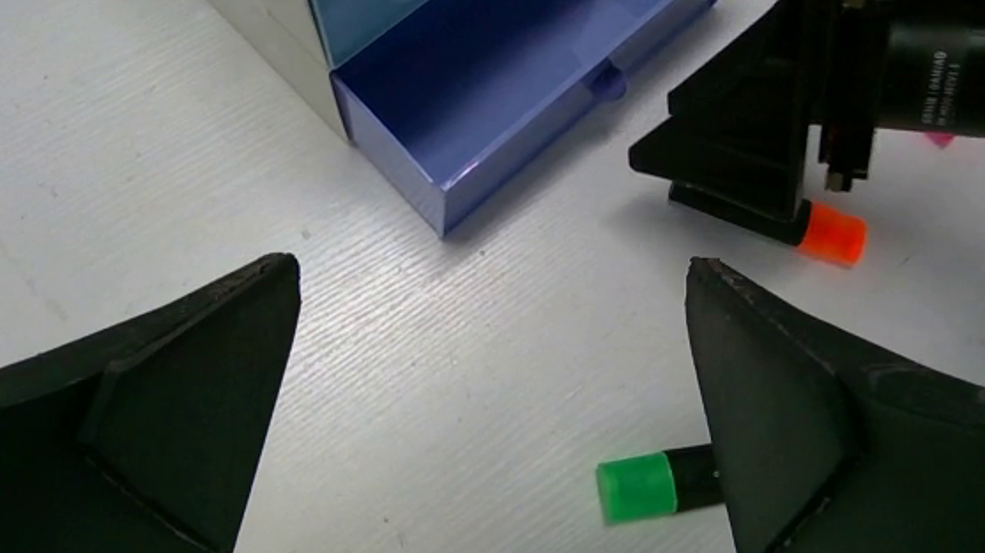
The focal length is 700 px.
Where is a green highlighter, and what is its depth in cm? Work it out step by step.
Position in the image: (637, 484)
Edges: (652, 452), (664, 517)
Apparent size = √((664 − 652)² + (517 − 452)²) = 66 px
Real size ≈ 2.8 cm
Depth = focal length × real size / apparent size = 700 × 2.8 / 66 = 29.7 cm
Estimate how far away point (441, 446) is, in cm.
32.4
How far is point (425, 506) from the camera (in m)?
0.32
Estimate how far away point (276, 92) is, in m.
0.37
